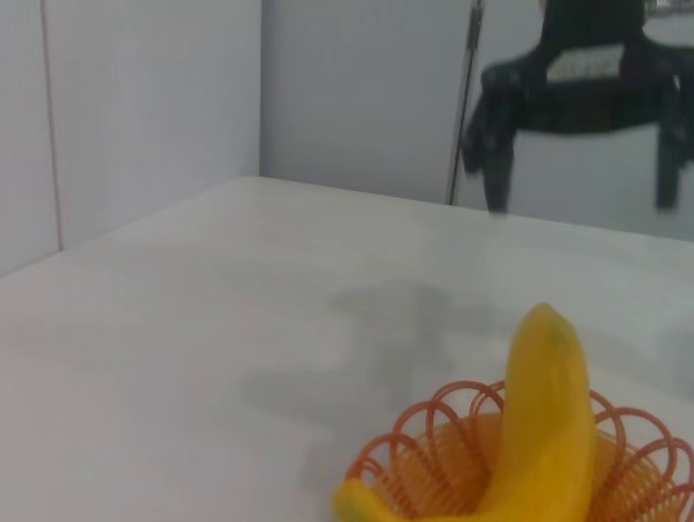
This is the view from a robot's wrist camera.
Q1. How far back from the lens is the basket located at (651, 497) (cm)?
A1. 33.2 centimeters from the camera.

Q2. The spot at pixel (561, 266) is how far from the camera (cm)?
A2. Around 69.6 centimeters.

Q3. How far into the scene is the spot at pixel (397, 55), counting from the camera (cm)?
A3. Looks like 88.7 centimeters.

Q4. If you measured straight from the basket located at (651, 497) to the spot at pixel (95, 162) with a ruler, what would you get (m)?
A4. Roughly 0.517 meters.

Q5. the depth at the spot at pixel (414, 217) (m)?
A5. Roughly 0.816 meters from the viewpoint.

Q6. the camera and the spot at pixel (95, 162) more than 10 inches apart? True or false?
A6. True.

